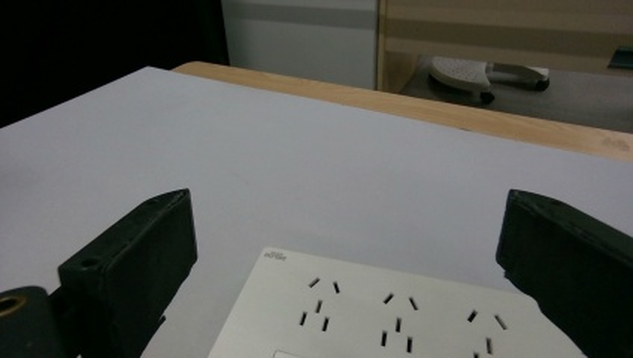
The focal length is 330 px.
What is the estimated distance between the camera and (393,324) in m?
0.170

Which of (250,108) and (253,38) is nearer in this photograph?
(250,108)

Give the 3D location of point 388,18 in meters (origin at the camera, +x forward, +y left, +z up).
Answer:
(1.315, -0.297, 0.652)

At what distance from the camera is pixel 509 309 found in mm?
171

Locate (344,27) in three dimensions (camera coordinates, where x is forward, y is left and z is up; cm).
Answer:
(138.0, -12.0, 64.5)

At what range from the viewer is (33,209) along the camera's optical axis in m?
0.302

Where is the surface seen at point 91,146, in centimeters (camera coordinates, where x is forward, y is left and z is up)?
(38.6, 26.9, 3.8)

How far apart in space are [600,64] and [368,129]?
1.184 meters

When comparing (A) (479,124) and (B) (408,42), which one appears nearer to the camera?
(A) (479,124)

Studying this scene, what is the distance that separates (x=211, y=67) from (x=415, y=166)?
46.7cm

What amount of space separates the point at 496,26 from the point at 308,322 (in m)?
1.336

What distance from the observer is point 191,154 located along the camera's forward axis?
14.00 inches

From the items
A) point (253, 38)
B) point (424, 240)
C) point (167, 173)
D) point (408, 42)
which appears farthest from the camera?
point (253, 38)

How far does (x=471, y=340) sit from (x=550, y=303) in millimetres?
101

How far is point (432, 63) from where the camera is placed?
70.18 inches

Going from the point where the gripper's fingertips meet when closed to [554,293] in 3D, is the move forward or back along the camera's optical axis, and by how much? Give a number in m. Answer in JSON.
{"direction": "back", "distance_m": 0.037}

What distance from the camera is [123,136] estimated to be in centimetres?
40.0

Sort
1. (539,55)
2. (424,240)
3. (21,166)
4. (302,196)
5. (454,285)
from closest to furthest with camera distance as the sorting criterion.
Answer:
(454,285)
(424,240)
(302,196)
(21,166)
(539,55)

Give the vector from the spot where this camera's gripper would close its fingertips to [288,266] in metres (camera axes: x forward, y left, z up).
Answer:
(0.091, 0.026, -0.048)

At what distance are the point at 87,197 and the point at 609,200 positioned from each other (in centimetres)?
45.8

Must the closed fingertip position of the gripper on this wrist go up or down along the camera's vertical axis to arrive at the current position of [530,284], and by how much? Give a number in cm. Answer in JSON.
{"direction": "down", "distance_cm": 2.0}

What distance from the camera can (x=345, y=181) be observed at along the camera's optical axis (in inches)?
11.81

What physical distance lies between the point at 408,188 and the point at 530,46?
119.5 cm

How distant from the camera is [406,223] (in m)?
0.255

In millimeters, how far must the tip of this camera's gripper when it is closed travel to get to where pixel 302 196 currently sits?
178

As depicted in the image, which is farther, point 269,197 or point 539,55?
point 539,55

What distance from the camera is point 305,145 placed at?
352 millimetres
